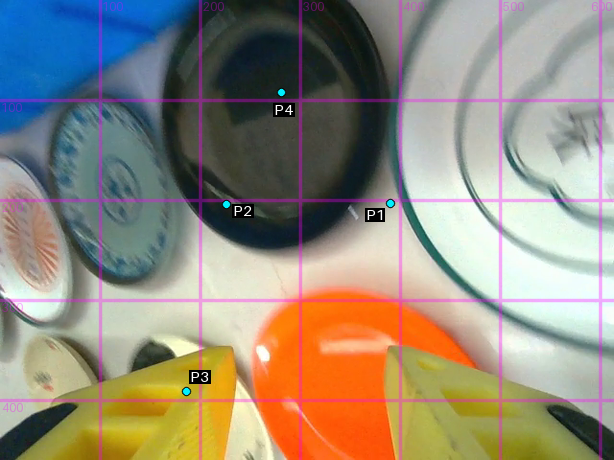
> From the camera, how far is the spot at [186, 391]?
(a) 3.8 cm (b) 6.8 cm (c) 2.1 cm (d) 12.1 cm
(b) 6.8 cm
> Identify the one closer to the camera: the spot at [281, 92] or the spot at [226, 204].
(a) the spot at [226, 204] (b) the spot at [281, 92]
(b) the spot at [281, 92]
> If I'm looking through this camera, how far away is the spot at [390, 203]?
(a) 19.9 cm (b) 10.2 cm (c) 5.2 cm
(a) 19.9 cm
